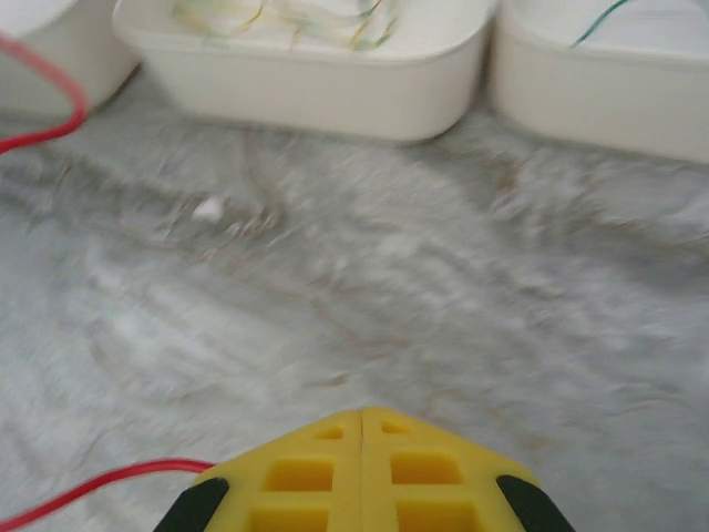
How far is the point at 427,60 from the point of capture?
0.231 m

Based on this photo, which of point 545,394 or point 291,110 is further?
point 291,110

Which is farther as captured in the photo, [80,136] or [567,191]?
[80,136]

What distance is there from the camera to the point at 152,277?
273 millimetres

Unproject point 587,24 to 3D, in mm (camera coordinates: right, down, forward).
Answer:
(184, -191, 339)

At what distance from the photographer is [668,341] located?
21.6cm

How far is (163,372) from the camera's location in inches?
9.45

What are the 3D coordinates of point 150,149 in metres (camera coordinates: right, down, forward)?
(-0.160, -0.091, 0.334)

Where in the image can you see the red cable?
(89, 484)

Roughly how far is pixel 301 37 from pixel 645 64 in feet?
0.879

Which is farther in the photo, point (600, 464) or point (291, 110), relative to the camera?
point (291, 110)

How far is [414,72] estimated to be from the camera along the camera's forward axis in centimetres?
23.8

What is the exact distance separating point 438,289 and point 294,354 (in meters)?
0.088

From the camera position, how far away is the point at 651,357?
0.213m

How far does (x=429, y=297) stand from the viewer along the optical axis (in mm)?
244

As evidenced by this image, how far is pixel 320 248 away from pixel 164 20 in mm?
230

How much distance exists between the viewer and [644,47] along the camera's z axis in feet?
1.051

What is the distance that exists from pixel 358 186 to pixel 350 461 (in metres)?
0.237
